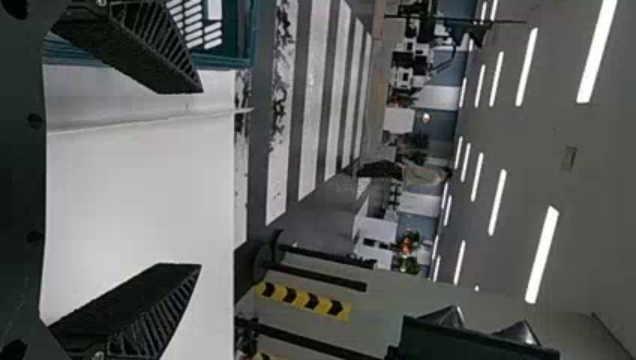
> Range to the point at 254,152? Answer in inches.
92.3 inches
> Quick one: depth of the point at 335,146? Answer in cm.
451.2 centimetres
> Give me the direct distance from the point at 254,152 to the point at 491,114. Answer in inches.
281.3 inches
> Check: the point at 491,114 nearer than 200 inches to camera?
No
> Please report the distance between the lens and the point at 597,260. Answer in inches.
106.3 inches
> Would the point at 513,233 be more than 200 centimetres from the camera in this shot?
Yes
